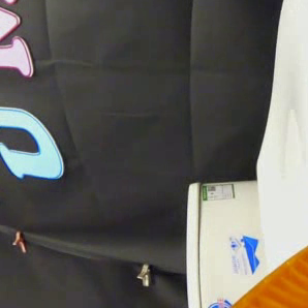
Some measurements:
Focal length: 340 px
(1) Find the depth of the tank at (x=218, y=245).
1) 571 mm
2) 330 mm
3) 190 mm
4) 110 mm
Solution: 1
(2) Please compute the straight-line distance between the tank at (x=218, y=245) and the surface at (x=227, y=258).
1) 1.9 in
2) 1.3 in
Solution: 2
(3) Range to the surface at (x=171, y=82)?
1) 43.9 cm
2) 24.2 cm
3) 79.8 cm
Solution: 3
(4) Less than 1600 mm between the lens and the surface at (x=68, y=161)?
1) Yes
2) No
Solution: 1
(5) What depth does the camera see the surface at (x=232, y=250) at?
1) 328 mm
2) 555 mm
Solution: 2
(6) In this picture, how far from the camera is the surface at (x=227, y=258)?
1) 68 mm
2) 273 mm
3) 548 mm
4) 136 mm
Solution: 3
